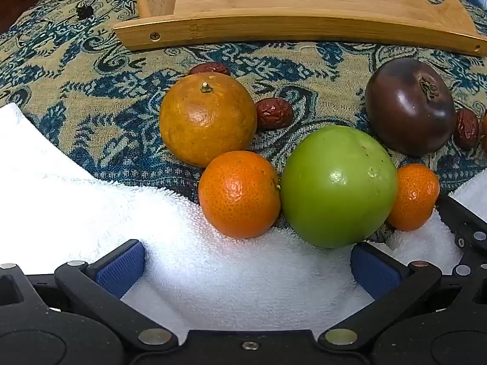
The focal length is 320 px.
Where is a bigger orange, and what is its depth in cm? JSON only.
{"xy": [207, 111], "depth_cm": 15.4}
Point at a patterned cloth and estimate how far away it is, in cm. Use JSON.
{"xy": [92, 96], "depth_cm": 21.0}
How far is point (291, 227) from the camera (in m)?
0.153
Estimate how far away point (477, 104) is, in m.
0.229
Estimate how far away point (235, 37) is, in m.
0.241
